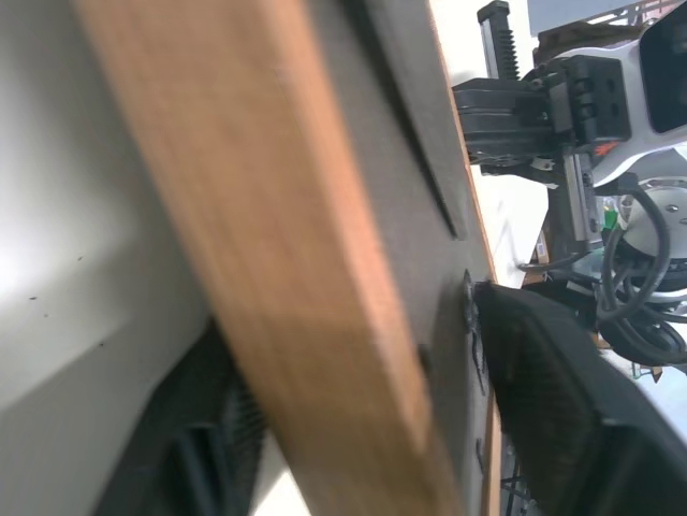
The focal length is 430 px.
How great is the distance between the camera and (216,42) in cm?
5.2

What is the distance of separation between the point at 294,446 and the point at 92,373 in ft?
0.120

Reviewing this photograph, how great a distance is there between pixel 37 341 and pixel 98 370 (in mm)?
11

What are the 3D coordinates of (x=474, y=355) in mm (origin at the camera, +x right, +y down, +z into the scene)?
(30, 22, 97)

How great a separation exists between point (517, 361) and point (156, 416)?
0.060 meters

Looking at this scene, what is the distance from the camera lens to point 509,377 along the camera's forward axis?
0.078m

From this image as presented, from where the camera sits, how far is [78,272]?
0.070 m

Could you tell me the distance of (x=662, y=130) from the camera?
0.180 m

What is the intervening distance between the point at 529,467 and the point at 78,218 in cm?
8.6

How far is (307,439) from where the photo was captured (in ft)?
0.211

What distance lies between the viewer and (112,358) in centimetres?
7.3

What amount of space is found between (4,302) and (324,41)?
0.201 feet

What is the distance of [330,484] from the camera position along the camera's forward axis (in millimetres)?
67

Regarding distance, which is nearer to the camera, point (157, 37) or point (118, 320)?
point (157, 37)

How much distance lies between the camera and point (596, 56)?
0.188m

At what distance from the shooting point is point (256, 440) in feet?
0.227

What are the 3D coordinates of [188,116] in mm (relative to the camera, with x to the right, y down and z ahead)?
(-20, -19, 55)

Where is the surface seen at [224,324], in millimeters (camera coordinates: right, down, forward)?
(-17, 9, 62)
